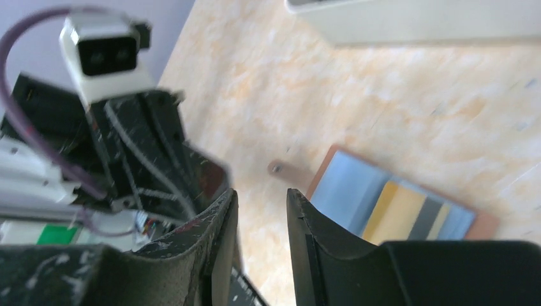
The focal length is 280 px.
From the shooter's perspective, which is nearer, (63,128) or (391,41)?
(63,128)

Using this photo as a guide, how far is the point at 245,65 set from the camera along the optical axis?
466 millimetres

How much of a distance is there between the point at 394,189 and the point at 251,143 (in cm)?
21.8

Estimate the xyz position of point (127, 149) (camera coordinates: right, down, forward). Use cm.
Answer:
(-11.4, -0.4, 22.0)

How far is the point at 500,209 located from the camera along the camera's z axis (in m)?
0.199

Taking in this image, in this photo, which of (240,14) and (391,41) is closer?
(391,41)

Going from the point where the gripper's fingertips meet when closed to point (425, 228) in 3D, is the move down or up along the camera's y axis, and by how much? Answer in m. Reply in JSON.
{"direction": "down", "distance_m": 0.040}

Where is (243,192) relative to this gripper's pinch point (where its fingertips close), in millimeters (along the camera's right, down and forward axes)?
(-35, 33, 242)

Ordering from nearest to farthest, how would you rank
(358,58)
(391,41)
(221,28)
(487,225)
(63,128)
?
1. (487,225)
2. (63,128)
3. (391,41)
4. (358,58)
5. (221,28)

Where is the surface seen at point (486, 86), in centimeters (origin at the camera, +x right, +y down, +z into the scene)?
(17.8, -5.7, 22.5)

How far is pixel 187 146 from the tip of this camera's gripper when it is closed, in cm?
10.6

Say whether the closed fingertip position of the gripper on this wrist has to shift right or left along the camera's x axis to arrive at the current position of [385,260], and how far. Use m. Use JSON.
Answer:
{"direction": "right", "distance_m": 0.019}

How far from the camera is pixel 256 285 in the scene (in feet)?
1.100

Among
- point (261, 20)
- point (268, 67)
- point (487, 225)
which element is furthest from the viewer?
point (261, 20)

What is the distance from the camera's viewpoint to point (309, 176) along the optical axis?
1.055 ft

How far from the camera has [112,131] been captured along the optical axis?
8.42 inches

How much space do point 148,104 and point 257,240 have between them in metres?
0.215

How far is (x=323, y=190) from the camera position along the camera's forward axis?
11.66 inches

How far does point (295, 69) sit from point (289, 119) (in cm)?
7.4

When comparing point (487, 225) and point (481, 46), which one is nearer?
point (487, 225)

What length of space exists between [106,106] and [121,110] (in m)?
0.011

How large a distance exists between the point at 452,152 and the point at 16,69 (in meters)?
0.807

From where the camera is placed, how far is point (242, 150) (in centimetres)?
41.7

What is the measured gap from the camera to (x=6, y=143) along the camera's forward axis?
283mm

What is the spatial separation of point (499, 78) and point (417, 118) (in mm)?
65

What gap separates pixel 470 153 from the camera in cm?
22.1

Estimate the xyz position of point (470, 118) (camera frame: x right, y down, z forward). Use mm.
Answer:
(166, -30, 227)
